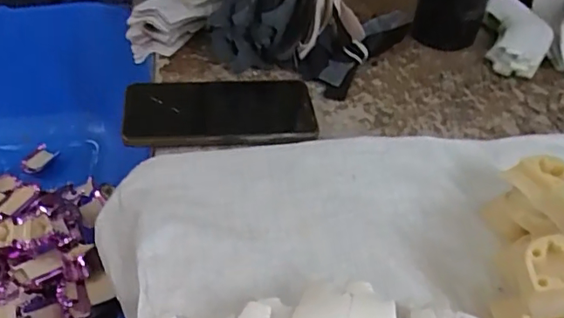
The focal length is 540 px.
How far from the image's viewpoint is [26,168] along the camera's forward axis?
0.73 metres

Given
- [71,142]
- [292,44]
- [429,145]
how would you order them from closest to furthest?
[429,145] < [292,44] < [71,142]

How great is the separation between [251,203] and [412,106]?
0.667 feet

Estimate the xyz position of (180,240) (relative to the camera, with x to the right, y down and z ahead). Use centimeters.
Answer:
(-7.1, 5.7, 36.4)

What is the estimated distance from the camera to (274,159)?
1.368 feet

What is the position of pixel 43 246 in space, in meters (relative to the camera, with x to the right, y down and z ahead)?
(-0.229, 0.084, 0.489)

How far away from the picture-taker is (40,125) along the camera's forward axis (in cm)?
78.9

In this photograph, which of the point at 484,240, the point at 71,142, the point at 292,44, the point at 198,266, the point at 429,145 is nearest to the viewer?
the point at 198,266

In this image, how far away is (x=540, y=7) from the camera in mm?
653

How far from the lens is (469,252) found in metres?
0.39

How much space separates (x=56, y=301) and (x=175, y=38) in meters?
0.28

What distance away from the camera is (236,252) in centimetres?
36.4

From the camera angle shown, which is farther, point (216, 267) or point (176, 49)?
point (176, 49)

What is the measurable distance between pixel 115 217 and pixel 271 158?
128 mm

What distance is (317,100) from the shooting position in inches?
19.94

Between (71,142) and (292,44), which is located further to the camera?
(71,142)

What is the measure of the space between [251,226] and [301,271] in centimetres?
4.8

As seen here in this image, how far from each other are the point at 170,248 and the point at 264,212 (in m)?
0.07

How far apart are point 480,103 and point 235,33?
9.23 inches

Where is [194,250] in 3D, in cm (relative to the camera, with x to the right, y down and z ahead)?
(-6.1, 6.3, 36.2)

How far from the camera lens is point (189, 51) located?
1.787 feet

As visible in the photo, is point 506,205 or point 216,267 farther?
point 506,205

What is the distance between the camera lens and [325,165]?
415 millimetres
